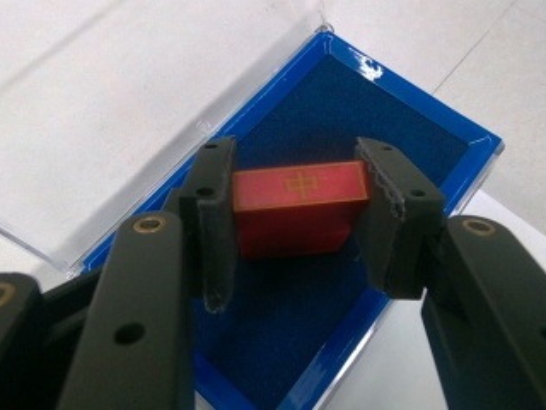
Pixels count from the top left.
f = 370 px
What's the range from the camera to the blue felt-lined tray seen at column 278, row 345?

The camera depth at the blue felt-lined tray seen at column 278, row 345 is 0.111 m.

How wide is the red block seen at column 301, row 204 where the fingers would close on it?

The red block seen at column 301, row 204 is approximately 0.034 m in width.

